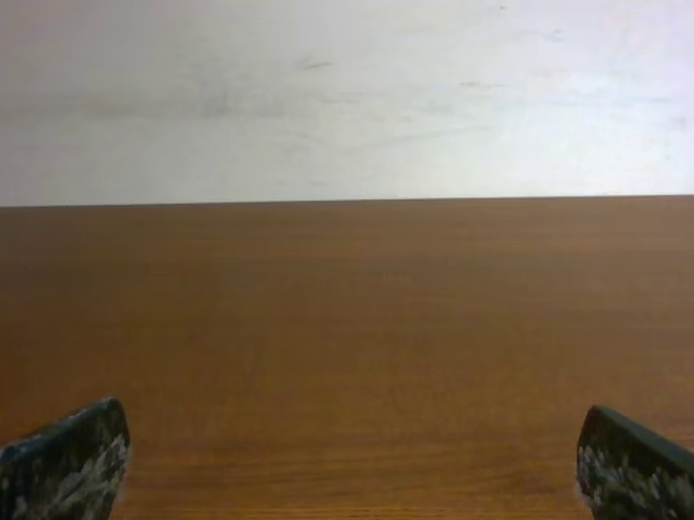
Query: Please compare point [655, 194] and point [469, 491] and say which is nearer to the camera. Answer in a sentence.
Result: Looking at point [655, 194] and point [469, 491], the camera sits closer to point [469, 491].
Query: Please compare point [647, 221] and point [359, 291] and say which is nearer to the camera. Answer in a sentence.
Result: Looking at point [647, 221] and point [359, 291], the camera sits closer to point [359, 291].
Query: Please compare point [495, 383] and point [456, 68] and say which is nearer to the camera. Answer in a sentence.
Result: Looking at point [495, 383] and point [456, 68], the camera sits closer to point [495, 383].
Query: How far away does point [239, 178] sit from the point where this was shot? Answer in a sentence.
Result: Measured from the camera, point [239, 178] is 61.6 cm away.
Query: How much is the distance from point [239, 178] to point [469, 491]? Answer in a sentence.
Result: The segment joining point [239, 178] and point [469, 491] has a length of 47.6 cm.
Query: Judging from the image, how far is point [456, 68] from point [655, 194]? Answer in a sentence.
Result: The real-world distance between point [456, 68] and point [655, 194] is approximately 32.5 cm.
